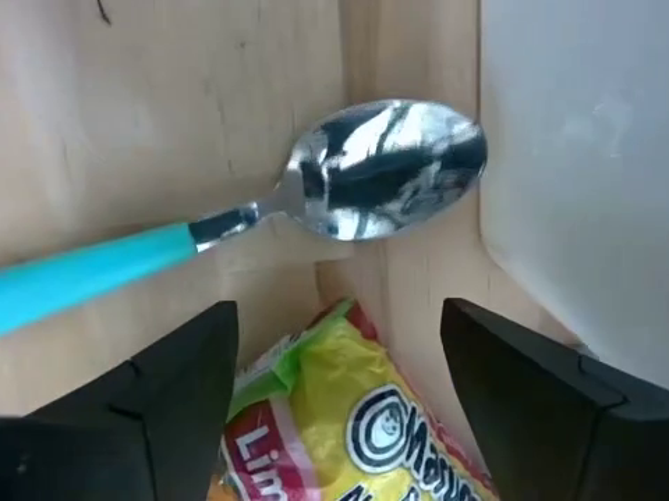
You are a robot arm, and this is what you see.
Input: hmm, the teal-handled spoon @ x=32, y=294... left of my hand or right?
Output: I'm going with left.
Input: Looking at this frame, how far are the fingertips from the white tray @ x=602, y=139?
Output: 6.5 centimetres.
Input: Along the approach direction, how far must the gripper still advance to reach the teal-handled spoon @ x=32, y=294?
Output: Around 1.3 centimetres to go.
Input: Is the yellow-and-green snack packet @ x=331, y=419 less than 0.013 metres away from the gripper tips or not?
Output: No
